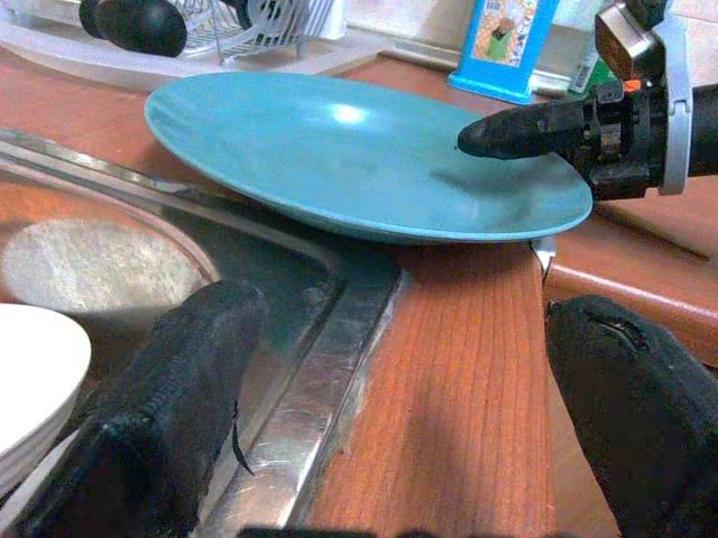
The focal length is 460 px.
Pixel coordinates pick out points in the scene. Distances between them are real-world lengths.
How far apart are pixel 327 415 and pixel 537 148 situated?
0.655ft

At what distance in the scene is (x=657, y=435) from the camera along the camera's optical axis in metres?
0.065

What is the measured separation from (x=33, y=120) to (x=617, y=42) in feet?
1.162

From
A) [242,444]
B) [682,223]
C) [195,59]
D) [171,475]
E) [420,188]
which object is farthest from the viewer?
[195,59]

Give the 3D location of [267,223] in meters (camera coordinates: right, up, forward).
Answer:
(-0.043, 0.022, 0.213)

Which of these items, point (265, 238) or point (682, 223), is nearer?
point (265, 238)

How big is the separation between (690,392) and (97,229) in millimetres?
239

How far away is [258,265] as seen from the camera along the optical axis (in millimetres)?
189

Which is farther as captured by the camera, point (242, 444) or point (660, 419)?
point (242, 444)

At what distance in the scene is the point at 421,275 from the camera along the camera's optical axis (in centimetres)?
20.9

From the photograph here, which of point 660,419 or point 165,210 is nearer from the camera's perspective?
point 660,419

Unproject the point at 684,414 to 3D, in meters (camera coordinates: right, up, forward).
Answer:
(0.044, -0.020, 0.061)

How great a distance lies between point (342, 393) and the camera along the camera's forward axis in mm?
140

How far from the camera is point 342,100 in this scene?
33.2 centimetres

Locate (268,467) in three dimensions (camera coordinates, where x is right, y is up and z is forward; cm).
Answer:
(-2.3, -5.1, 11.6)

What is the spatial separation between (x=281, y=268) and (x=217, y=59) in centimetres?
30.0

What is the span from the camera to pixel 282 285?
180mm

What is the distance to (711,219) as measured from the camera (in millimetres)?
347

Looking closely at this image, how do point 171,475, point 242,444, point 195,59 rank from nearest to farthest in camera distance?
point 171,475
point 242,444
point 195,59

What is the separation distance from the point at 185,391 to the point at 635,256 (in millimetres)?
282

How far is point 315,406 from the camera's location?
134 mm

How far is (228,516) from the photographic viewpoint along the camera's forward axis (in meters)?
0.105

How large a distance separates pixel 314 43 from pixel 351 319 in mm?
550
